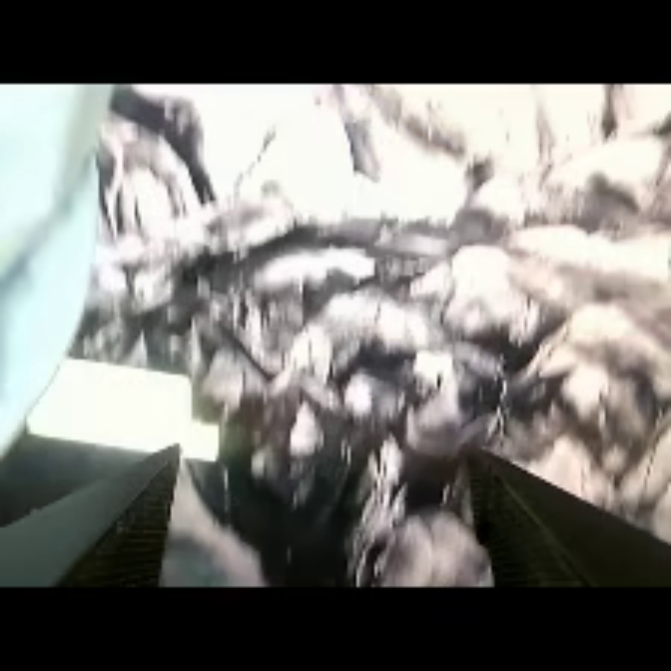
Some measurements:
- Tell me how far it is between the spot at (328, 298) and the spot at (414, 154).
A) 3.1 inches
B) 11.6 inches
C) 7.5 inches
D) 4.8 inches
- A) 3.1 inches
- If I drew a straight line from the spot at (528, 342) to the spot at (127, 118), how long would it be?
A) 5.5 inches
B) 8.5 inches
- B) 8.5 inches
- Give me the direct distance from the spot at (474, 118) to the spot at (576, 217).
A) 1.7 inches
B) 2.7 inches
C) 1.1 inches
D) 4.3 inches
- B) 2.7 inches
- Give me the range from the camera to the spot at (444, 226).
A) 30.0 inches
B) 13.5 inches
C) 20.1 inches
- B) 13.5 inches
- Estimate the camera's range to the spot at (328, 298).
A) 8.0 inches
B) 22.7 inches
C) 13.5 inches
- C) 13.5 inches
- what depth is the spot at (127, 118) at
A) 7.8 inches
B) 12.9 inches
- B) 12.9 inches
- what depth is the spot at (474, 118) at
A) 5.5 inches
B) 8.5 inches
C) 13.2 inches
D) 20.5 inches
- C) 13.2 inches
